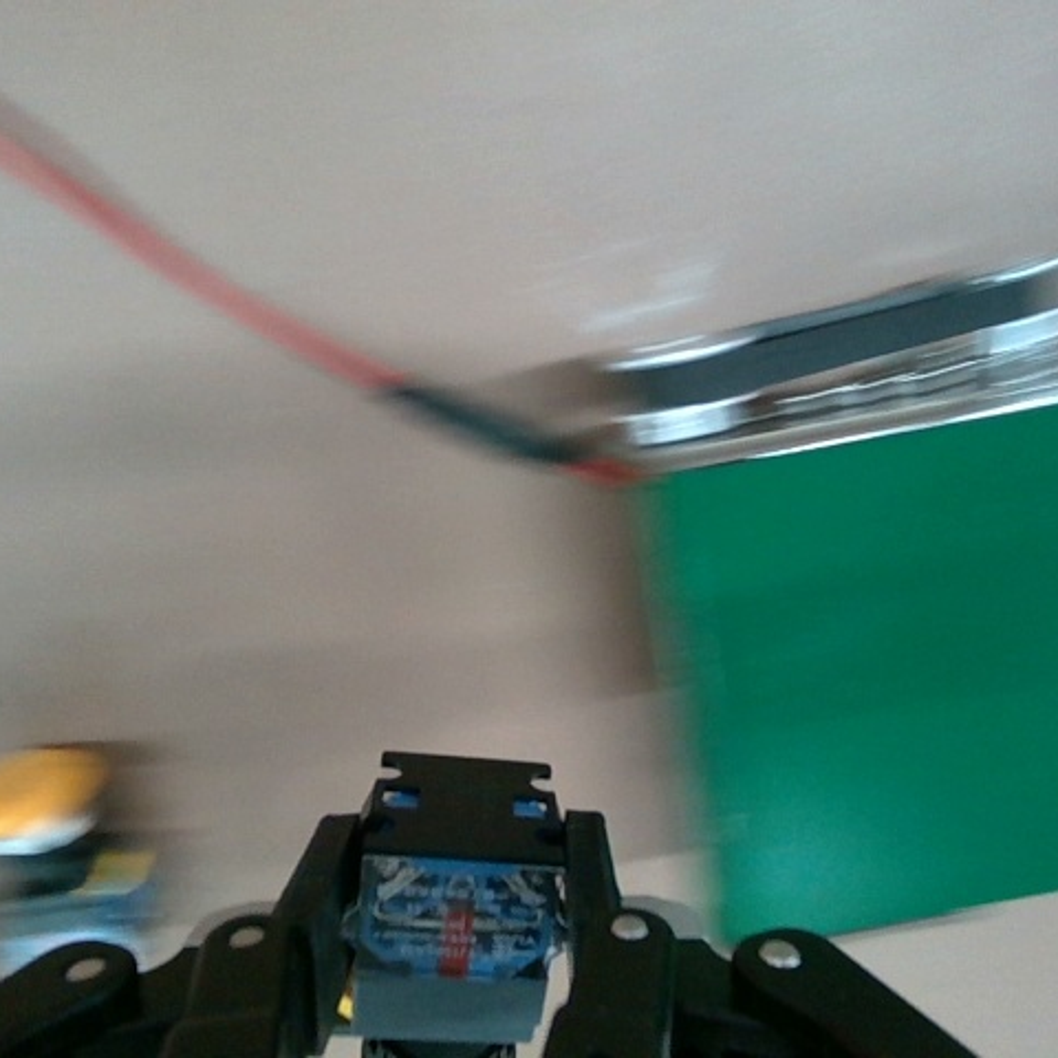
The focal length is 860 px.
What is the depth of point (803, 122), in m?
0.238
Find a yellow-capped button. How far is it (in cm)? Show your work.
Location: (20, 803)
Endpoints: (17, 752), (17, 851)
Apparent size = 851 - 752 = 99 px
Physical size ≈ 3.2 cm
Distance = focal length · physical size / apparent size = 860 · 3.2 / 99 = 27.8 cm
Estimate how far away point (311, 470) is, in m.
0.262
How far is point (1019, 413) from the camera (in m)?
0.200
